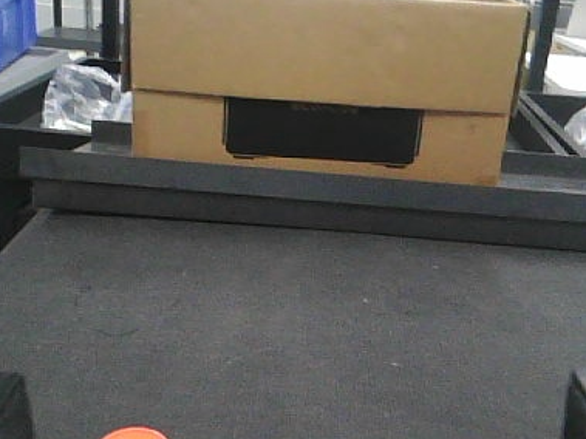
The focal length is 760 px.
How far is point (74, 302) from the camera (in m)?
0.763
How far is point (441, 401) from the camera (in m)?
0.650
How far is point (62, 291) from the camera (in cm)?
78.3
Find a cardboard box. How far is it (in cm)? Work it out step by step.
Pixel: (224, 37)
Edges: (132, 55), (517, 87)
Span in pixels = sqrt((517 - 132)**2 + (87 - 55)**2) = 386 px
Physical span ~ 45.3 cm
Distance = focal length * physical span / span in pixels = 760 * 45.3 / 386 = 89.2 cm
